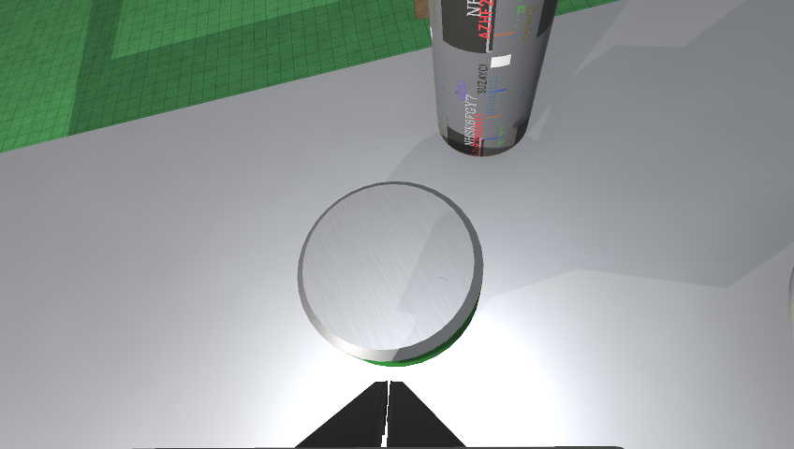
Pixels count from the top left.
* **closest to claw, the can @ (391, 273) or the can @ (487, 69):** can @ (391, 273)
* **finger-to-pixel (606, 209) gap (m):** 0.143
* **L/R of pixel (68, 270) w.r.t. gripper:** left
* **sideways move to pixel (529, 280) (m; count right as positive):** 0.068
